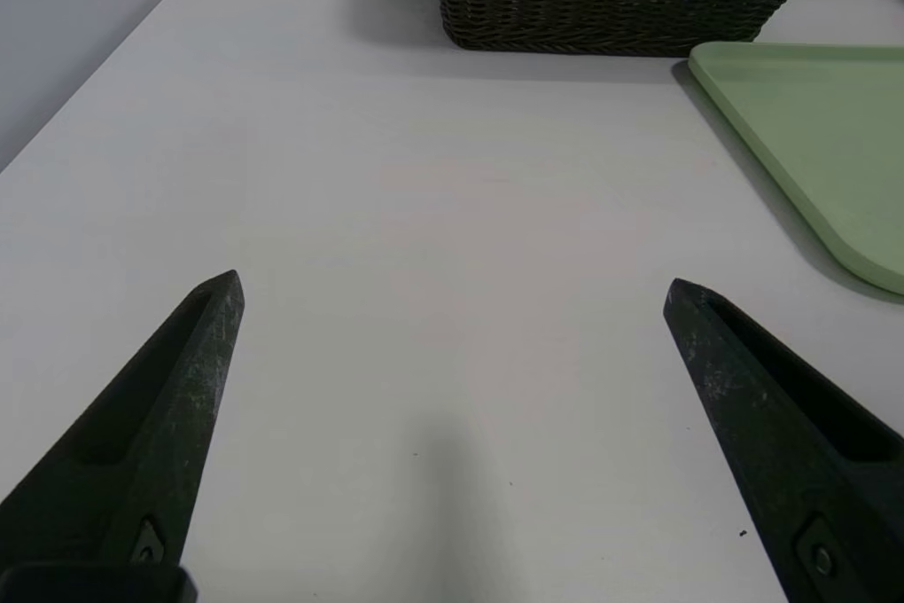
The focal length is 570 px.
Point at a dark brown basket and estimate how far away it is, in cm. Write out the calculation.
Position in the image: (569, 19)
Edges: (443, 20), (766, 20)
Span in the image = 766 − 443 = 323 px
Physical span ≈ 23.5 cm
Distance from the camera = focal length × physical span / span in the image = 570 × 23.5 / 323 = 41.5 cm
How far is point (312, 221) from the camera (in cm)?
28.3
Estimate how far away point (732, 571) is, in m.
0.168
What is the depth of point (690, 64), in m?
0.407
